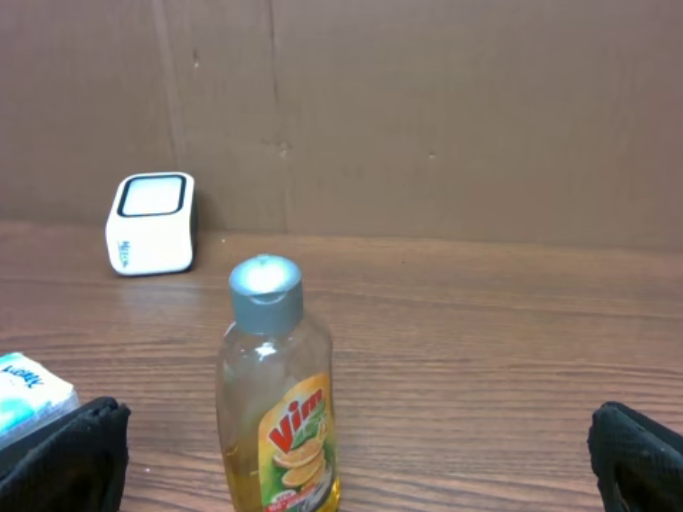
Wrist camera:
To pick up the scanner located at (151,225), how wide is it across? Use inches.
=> roughly 3.7 in
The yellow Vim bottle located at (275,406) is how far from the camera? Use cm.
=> Somewhere near 20.7 cm.
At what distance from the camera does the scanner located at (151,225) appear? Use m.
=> Around 0.512 m.
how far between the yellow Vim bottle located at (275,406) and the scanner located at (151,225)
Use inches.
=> Close to 14.9 in.
